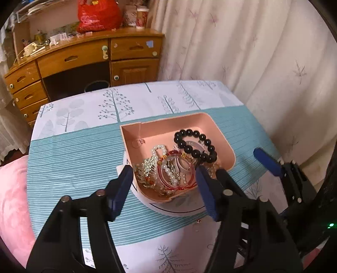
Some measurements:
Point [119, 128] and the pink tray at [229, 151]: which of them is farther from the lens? point [119, 128]
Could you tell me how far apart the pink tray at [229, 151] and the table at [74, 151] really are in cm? 31.1
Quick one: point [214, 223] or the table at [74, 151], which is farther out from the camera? table at [74, 151]
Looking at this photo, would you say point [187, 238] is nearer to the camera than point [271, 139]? Yep.
